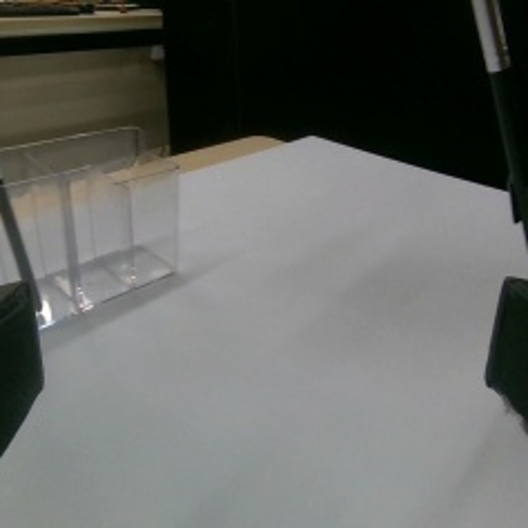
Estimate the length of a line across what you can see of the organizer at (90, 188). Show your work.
Physical size ~ 11.4 cm
Edge pixels: (61, 139), (102, 301)
Size in the image = sqrt((102 - 61)**2 + (301 - 139)**2) = 167 px
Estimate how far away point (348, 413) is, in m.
0.259
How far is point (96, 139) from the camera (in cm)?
34.1
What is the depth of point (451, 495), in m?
0.219
